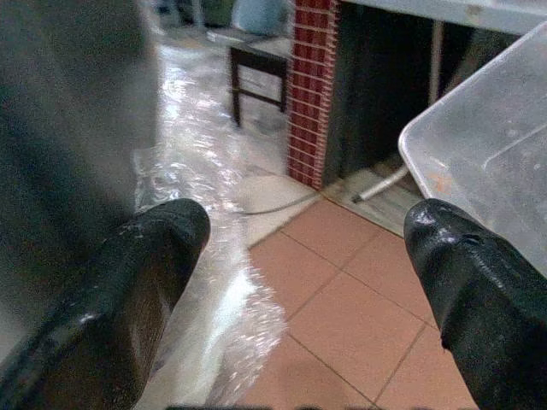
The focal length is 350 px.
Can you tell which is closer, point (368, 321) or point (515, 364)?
point (515, 364)

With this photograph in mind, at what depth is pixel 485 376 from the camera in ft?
0.223

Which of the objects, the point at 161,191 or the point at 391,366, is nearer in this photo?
the point at 161,191

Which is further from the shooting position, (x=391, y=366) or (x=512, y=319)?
(x=391, y=366)

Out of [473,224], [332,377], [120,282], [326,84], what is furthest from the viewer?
[326,84]

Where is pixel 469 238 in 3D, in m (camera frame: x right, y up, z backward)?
(0.043, -0.007, -0.076)

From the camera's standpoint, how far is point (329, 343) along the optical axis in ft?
2.889

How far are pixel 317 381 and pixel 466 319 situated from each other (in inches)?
33.43

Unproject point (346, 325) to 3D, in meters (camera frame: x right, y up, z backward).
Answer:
(0.186, -0.317, -0.912)

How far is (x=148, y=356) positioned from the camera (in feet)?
0.237

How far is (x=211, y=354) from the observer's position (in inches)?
4.67

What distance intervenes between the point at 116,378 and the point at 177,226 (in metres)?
0.035

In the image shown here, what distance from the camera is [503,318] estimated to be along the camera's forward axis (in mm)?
63

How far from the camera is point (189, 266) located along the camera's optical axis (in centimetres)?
9.3

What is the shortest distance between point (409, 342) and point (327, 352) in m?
0.214

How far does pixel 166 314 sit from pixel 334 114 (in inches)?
45.37

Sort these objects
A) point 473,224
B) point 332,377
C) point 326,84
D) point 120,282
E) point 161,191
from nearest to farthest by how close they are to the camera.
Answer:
1. point 120,282
2. point 473,224
3. point 161,191
4. point 332,377
5. point 326,84

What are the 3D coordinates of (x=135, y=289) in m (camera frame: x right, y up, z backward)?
(-0.025, -0.015, -0.063)

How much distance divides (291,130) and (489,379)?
1238 millimetres

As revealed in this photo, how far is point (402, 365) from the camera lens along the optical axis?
849 millimetres

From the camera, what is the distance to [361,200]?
1269 millimetres

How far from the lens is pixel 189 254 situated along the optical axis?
9.0 cm

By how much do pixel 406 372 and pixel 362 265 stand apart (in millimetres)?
312
